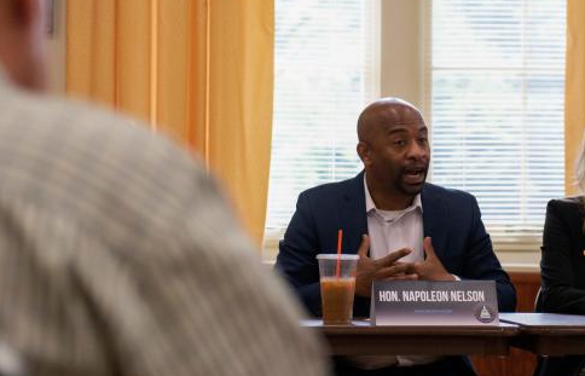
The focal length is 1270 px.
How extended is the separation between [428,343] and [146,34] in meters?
2.41

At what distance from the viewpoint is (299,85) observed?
5.50 metres

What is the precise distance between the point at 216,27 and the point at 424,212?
1591mm

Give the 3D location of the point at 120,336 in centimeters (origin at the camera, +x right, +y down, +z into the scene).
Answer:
(-11, 10, 87)

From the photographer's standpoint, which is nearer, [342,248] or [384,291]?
[384,291]

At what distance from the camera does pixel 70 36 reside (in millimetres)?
5246

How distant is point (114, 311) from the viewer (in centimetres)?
86

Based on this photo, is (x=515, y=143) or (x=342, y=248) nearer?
(x=342, y=248)

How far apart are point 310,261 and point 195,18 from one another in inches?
65.8

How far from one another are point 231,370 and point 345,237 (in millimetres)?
3039

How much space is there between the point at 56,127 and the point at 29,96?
0.27ft

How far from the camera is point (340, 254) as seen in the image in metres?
3.34

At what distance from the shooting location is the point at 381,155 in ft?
13.3

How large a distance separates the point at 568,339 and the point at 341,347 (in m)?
0.58

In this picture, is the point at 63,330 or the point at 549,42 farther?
the point at 549,42

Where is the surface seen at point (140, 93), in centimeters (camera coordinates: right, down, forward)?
(-61, -38, 520)

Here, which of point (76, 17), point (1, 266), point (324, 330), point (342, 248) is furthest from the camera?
point (76, 17)

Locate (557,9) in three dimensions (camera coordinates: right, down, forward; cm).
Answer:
(118, -79, 555)

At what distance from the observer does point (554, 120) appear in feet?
18.3

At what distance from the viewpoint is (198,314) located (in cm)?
89

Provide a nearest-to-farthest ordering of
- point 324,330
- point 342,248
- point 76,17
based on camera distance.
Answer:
point 324,330 < point 342,248 < point 76,17

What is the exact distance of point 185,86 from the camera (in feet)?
17.2

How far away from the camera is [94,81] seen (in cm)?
524
